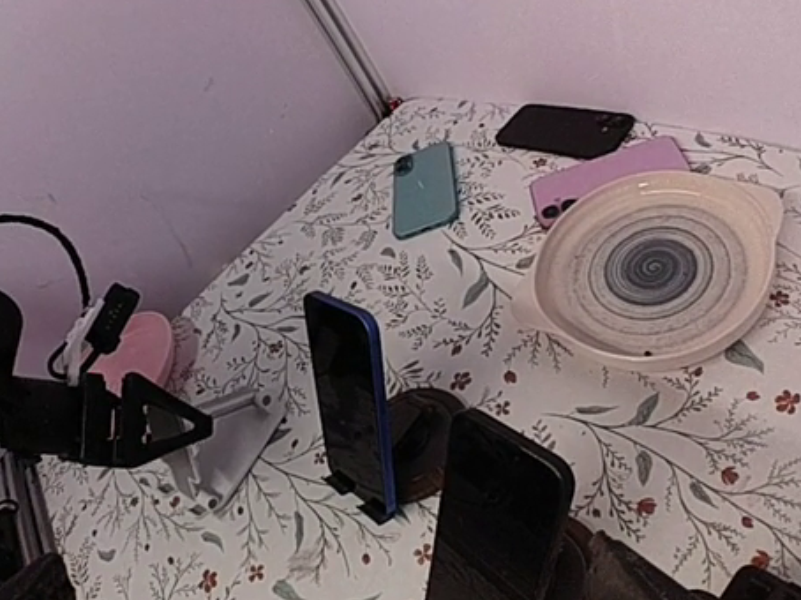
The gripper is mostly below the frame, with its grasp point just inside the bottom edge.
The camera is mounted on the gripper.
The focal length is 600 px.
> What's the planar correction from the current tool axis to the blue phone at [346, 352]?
The gripper should go 0.013 m right and 0.101 m down.
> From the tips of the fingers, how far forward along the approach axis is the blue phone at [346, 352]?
Looks like 0.241 m.
